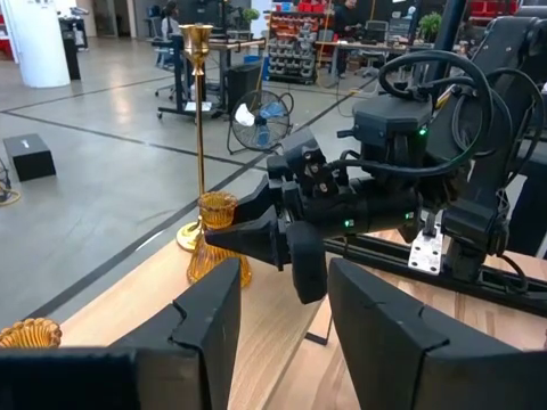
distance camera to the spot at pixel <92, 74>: 5.72 m.
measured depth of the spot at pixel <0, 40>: 5.48 m.
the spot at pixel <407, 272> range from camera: 0.65 m.
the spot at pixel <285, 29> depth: 5.30 m.
